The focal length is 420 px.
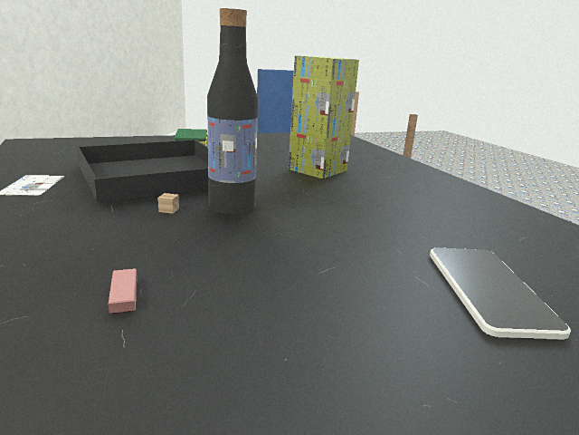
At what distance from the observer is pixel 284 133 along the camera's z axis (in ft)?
3.384

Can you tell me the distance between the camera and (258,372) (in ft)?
0.907

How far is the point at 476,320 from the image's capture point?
0.340 m

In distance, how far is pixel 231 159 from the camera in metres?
0.504

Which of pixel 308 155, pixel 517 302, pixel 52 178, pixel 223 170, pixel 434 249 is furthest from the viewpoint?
pixel 308 155

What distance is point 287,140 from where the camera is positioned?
964mm

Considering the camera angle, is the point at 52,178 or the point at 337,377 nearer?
the point at 337,377

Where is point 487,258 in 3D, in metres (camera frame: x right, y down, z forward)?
(0.201, 0.042, 0.433)

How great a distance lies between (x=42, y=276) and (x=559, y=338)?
1.393 ft

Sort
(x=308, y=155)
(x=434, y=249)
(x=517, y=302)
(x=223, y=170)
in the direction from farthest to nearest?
1. (x=308, y=155)
2. (x=223, y=170)
3. (x=434, y=249)
4. (x=517, y=302)

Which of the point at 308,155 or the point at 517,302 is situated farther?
the point at 308,155

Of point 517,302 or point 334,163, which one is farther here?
point 334,163

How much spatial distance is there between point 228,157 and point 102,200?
0.177m

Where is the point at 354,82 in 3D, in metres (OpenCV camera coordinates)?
(0.104, -0.217, 0.685)

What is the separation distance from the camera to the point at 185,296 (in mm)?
353

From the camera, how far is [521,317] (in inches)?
13.28

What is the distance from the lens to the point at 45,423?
0.758ft

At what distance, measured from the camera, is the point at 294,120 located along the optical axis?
0.696m

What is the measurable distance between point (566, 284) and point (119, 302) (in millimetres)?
406

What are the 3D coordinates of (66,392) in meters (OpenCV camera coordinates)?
(-0.132, 0.104, 0.252)

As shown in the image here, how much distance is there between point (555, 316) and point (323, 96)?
0.437 metres

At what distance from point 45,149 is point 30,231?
386 mm

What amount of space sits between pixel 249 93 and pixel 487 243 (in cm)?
32.3
